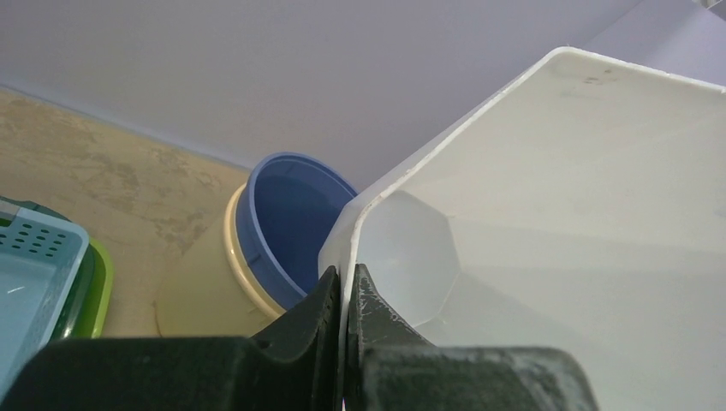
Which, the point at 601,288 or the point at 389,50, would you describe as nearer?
the point at 601,288

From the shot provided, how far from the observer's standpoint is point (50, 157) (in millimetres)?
550

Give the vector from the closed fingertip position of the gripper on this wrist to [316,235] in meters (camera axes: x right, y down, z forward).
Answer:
(-0.078, 0.019, 0.458)

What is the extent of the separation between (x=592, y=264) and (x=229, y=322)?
0.379 metres

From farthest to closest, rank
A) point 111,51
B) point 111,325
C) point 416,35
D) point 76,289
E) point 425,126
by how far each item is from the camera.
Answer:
point 425,126 > point 416,35 > point 111,51 > point 111,325 > point 76,289

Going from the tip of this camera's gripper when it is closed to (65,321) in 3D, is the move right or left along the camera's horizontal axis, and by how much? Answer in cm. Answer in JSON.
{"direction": "left", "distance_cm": 30.7}

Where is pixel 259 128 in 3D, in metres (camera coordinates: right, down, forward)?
(-0.237, -0.174, 0.799)

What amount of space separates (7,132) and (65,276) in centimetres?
30.6

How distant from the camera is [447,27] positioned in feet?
2.407

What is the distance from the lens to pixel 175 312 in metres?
0.494

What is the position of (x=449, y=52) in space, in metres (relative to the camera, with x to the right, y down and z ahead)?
(0.175, -0.336, 0.786)

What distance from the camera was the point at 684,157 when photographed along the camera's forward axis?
0.580 ft

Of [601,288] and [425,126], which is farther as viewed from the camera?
[425,126]

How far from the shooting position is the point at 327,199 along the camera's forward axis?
1.910 feet

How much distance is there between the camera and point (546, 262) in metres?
0.243

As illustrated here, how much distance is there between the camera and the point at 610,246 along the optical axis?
222mm

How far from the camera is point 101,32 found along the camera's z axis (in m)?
0.554

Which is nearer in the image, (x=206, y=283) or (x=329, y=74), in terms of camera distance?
(x=206, y=283)

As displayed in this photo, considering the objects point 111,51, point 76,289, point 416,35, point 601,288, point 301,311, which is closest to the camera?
point 301,311

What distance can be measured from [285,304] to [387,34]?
0.558m

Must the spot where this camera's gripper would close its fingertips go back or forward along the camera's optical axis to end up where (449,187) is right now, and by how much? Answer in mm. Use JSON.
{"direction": "forward", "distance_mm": 91}

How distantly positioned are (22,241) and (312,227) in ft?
1.157

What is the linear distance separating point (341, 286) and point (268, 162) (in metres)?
0.364

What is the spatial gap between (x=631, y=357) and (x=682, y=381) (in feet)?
0.078

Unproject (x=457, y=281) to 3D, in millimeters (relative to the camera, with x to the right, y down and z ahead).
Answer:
(65, 53, 269)

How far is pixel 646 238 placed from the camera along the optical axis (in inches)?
8.23

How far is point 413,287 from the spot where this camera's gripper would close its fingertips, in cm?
11.5
